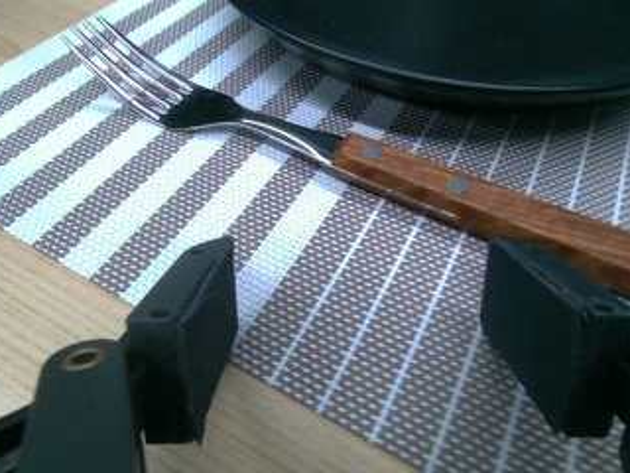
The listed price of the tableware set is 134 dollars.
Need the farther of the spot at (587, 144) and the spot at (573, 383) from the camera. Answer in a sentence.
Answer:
The spot at (587, 144) is the more distant one.
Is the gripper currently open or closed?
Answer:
The gripper is open, with a gap between its two fingers.
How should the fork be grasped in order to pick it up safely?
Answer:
It should be grasped by its wooden handle, keeping clear of the tines.
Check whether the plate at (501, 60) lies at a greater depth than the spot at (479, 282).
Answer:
Yes.
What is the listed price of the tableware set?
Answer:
134 dollars.
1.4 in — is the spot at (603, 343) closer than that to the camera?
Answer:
No.
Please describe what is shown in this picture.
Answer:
A fork with a wooden handle lies on a striped placemat beside a black dish on a wooden surface, with the black fingers of a gripper in the foreground.
